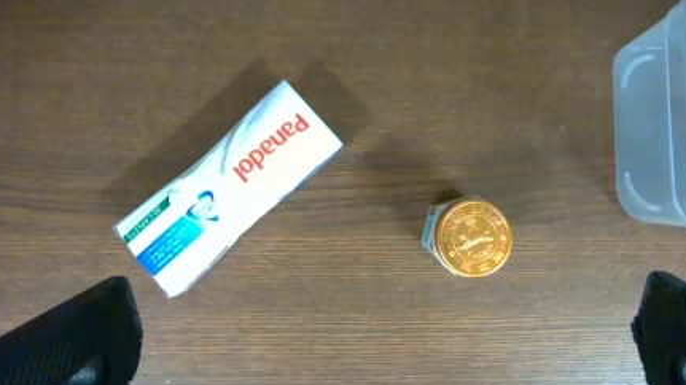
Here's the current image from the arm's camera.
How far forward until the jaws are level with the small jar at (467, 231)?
That'd be 5.5 inches.
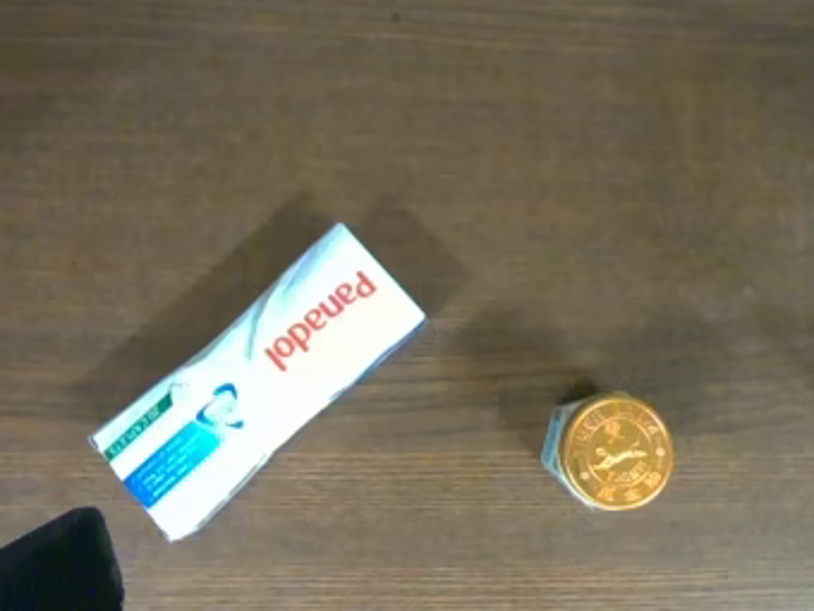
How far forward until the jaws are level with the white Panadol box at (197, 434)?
That'd be 6.0 inches.
